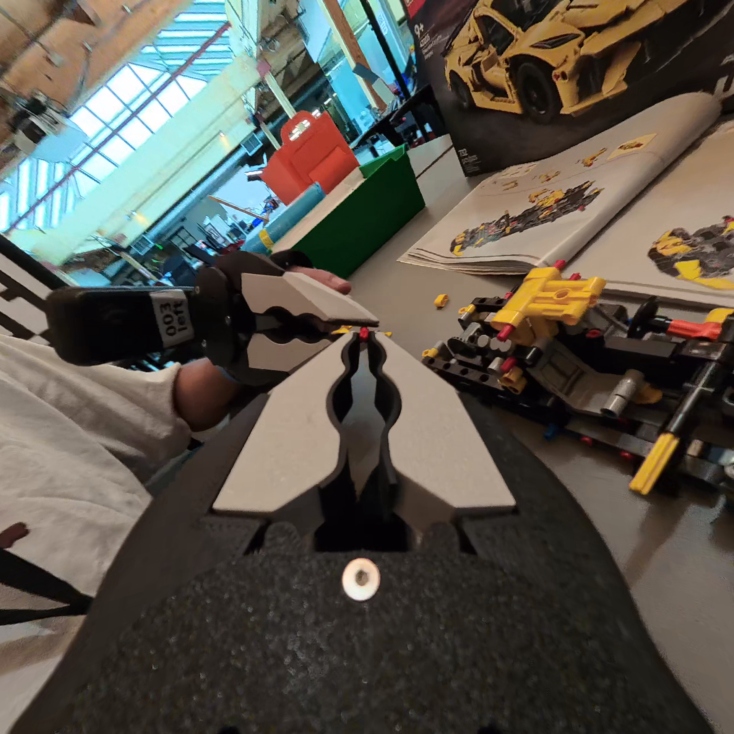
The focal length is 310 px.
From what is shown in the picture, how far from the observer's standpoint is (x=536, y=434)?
0.572 ft

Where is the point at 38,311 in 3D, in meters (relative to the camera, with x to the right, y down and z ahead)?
(-0.557, -0.094, 0.522)

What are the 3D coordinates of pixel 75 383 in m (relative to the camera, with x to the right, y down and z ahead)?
(-0.319, 0.018, 0.336)

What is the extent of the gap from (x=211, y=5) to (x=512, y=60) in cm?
687.6

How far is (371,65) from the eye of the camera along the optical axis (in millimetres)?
4569

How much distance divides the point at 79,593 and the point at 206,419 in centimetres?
23.9

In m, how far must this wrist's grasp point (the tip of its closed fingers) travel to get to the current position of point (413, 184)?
0.494

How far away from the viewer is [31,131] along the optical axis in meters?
3.242

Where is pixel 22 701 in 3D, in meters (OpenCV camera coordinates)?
(-0.197, 0.191, 0.176)

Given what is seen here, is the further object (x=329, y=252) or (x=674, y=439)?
(x=329, y=252)

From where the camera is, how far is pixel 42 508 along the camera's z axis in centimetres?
24.6

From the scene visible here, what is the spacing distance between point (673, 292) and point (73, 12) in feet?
18.643

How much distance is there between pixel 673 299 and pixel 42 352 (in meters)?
0.549

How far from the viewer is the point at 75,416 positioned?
1.098 ft

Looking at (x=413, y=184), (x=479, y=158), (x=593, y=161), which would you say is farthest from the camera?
(x=413, y=184)

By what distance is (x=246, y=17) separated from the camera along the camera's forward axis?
15.554 feet

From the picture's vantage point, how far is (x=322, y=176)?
131.0 centimetres

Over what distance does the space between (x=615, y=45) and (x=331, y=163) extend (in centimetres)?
124.9

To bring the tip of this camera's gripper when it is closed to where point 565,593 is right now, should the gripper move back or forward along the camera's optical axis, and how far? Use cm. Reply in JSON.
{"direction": "back", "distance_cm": 10.1}

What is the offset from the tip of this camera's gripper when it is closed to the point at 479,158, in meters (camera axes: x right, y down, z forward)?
(0.175, -0.308, 0.324)

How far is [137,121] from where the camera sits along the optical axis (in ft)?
15.899

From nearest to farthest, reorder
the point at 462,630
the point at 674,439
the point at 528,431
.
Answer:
the point at 462,630 < the point at 674,439 < the point at 528,431

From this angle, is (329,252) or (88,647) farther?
(329,252)

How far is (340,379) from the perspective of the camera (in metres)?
0.102

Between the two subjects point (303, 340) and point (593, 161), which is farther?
point (593, 161)

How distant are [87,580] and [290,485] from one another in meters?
0.297

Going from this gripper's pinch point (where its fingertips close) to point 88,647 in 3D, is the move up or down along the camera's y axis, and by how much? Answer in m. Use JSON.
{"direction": "down", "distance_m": 0.057}
